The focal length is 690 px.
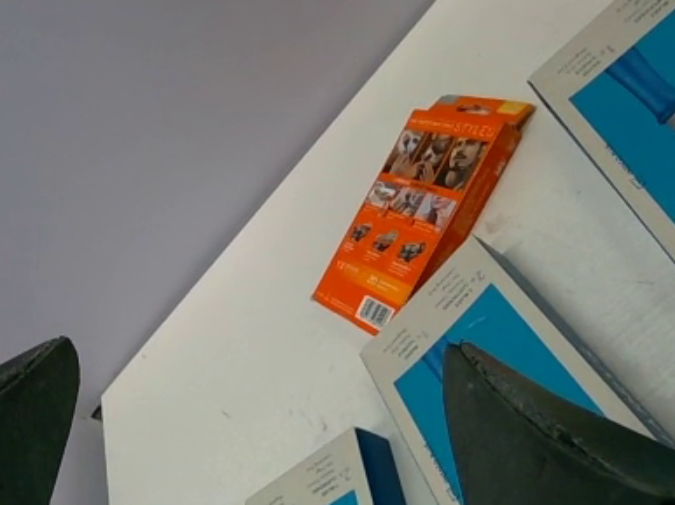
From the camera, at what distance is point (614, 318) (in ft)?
1.280

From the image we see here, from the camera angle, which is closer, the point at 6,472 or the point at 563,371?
the point at 6,472

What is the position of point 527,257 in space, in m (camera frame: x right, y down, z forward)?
(0.120, 0.004, 0.450)

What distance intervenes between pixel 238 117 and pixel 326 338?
23.8cm

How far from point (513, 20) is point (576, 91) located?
0.152 metres

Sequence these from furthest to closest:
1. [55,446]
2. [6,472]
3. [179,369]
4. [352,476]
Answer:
[179,369] → [352,476] → [55,446] → [6,472]

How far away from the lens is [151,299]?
29.65 inches

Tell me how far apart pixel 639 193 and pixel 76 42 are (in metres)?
0.448

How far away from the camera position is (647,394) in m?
0.359

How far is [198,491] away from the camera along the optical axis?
59.1 centimetres

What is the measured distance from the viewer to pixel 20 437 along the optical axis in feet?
0.370

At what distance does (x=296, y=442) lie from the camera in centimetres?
52.9

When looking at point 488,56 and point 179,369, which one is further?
point 179,369

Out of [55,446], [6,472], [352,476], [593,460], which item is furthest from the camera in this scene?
[352,476]

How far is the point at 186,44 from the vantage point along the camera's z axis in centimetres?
60.0

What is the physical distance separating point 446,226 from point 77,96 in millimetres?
345

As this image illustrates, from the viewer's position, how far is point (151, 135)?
63.9 centimetres

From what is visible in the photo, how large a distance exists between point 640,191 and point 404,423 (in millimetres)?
186

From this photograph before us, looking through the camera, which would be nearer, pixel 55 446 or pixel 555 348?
pixel 55 446

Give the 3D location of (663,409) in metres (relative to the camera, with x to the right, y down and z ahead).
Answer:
(0.162, 0.078, 0.350)

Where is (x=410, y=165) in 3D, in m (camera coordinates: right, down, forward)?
(0.054, -0.066, 0.532)

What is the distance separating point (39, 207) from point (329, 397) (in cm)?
34.2

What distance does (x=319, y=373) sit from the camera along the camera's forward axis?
546 mm
